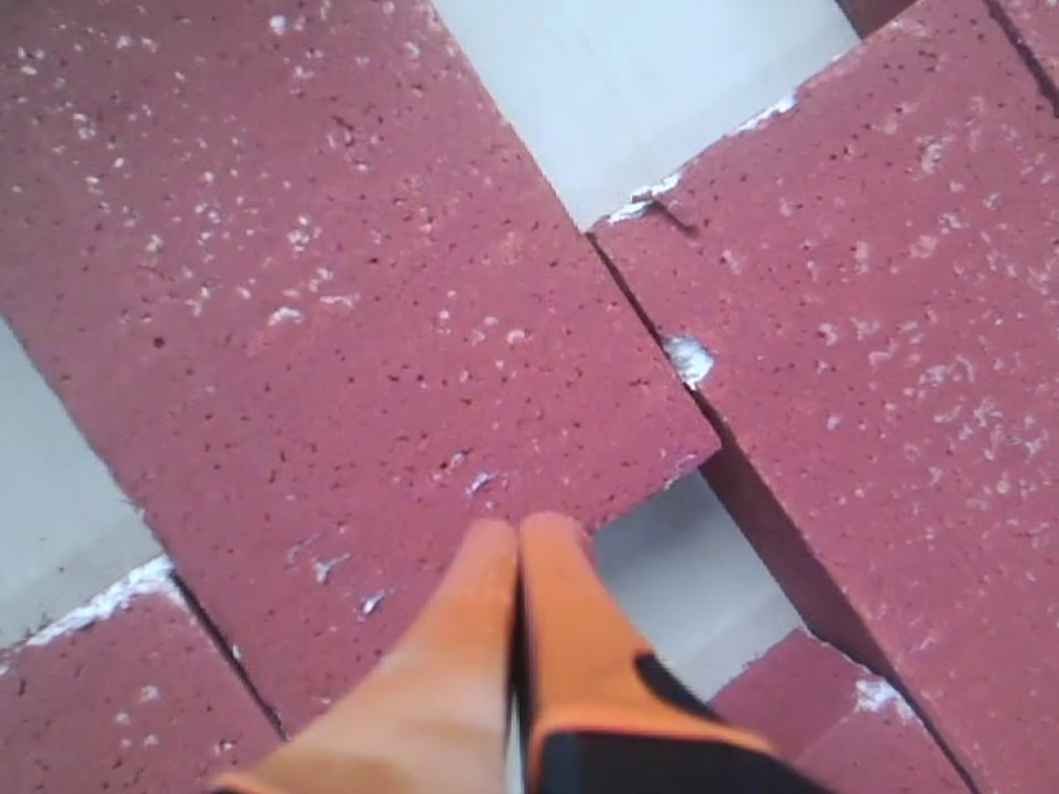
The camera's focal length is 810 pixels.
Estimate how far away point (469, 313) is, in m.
0.190
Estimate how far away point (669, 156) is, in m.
0.248
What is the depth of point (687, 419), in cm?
19.4
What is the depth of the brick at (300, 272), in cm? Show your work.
Actual span ≈ 11.7 cm
Edge pixels: (77, 422), (512, 132)
Apparent span = √((512 - 77)² + (422 - 132)²) = 523 px
Distance = focal length × actual span / apparent span = 810 × 11.7 / 523 = 18.1 cm
